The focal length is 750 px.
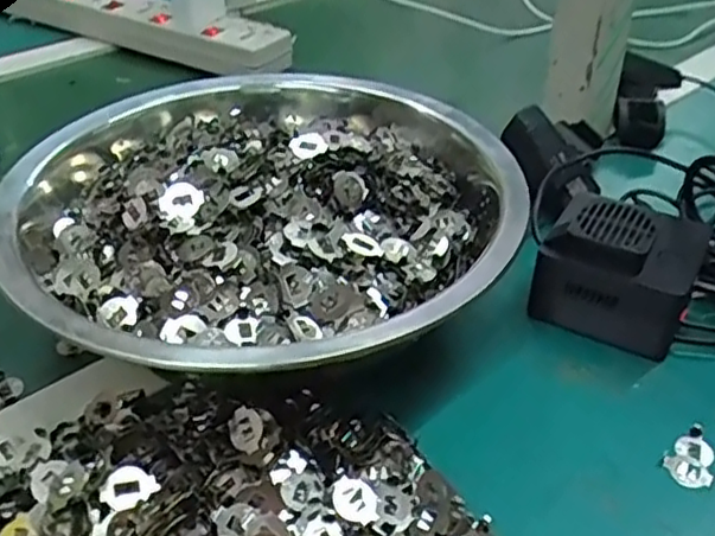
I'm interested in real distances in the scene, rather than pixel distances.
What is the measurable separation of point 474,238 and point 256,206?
0.12 meters

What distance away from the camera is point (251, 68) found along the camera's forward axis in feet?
2.17

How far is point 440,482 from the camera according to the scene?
12.52 inches

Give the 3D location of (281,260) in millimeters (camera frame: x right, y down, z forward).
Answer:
(-34, -3, 340)

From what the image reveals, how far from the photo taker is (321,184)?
15.10 inches

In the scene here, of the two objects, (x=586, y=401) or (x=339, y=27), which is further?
(x=339, y=27)

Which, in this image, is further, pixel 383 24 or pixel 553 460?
pixel 383 24

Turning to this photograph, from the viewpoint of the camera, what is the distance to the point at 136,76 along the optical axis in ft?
2.28

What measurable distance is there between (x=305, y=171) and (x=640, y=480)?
21.5 centimetres

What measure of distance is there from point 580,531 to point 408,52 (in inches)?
24.53

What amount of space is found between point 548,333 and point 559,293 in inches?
0.92

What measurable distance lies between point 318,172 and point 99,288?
0.12 m

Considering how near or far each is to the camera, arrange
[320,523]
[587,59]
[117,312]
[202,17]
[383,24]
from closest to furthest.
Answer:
[320,523] → [117,312] → [587,59] → [202,17] → [383,24]

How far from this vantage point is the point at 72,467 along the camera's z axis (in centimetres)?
29.6

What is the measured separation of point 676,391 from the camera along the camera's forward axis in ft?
1.22

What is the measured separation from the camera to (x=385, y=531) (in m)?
0.29

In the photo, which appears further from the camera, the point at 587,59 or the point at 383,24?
the point at 383,24

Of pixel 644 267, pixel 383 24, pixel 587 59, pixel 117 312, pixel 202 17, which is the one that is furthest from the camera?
pixel 383 24

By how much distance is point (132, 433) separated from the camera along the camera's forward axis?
1.040 feet

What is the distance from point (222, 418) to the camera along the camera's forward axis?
1.064 feet

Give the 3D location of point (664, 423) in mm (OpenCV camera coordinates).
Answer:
(147, 74, 357)

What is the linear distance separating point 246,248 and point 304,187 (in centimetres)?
5.2

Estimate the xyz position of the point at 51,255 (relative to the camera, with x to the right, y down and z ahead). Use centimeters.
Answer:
(-15.9, -0.6, 39.4)
